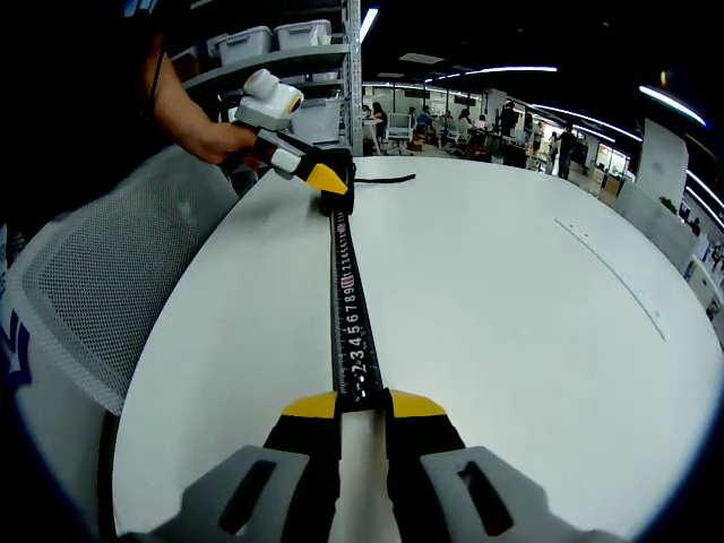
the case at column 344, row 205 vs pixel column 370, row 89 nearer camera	the case at column 344, row 205
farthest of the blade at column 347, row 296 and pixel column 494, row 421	the blade at column 347, row 296
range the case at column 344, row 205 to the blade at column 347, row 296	15.6 cm
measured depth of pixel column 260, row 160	26.4 cm
